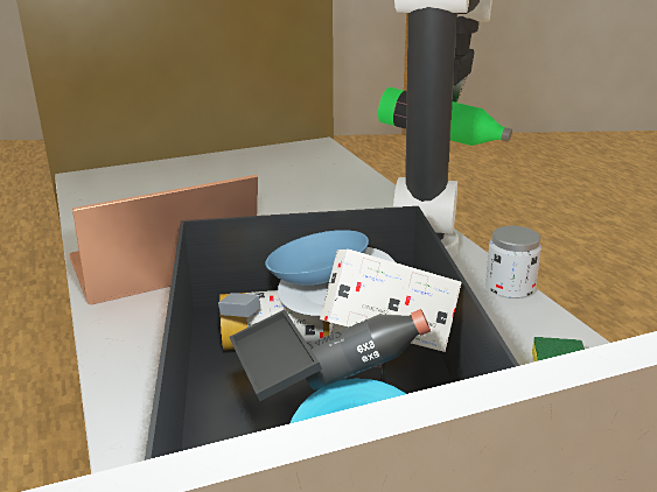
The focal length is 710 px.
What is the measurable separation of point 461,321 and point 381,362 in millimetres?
177

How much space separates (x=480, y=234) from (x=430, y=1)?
74.09 inches

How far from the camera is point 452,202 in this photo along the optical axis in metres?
1.335

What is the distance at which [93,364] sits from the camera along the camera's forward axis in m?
1.088

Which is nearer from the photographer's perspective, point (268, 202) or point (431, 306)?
point (431, 306)

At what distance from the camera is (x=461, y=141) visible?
5.465 ft

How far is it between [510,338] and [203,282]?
51.7cm

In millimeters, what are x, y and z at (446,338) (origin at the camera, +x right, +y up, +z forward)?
(154, -122, 938)

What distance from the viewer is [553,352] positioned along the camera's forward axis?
1062mm

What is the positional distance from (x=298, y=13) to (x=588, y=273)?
1.427 m

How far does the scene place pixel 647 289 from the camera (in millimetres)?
2505

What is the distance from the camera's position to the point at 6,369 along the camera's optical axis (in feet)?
6.884

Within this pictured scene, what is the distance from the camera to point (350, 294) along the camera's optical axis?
0.896m

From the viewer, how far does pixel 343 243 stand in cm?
114.1

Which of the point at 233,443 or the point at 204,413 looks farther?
the point at 204,413

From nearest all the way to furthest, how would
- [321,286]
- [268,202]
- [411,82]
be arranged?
[321,286], [411,82], [268,202]

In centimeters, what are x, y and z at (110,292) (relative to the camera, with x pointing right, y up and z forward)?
(-39.1, -8.3, 125.4)
